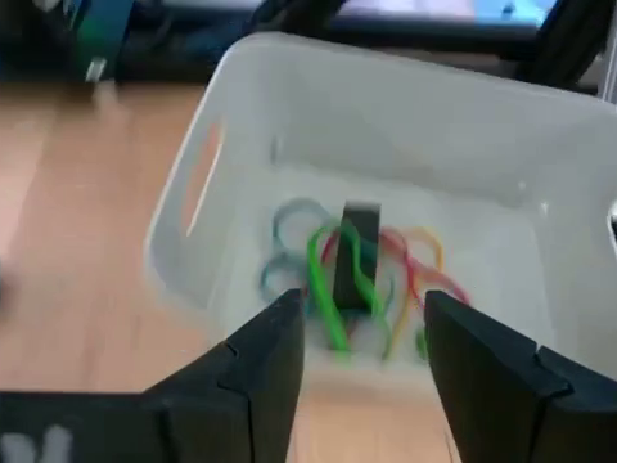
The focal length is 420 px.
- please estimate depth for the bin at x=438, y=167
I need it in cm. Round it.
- The bin at x=438, y=167 appears at a camera distance of 24 cm.
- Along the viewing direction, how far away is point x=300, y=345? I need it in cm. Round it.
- The distance between the lens and point x=300, y=345 is 9 cm.
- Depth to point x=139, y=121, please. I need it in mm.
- The camera sees point x=139, y=121 at a depth of 266 mm.
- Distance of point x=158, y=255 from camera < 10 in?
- yes
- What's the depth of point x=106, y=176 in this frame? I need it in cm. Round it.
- Relative to the camera, point x=106, y=176 sits at a depth of 24 cm.
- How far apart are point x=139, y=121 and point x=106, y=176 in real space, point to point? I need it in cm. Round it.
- The Euclidean distance from point x=139, y=121 to point x=106, y=176 measures 5 cm.
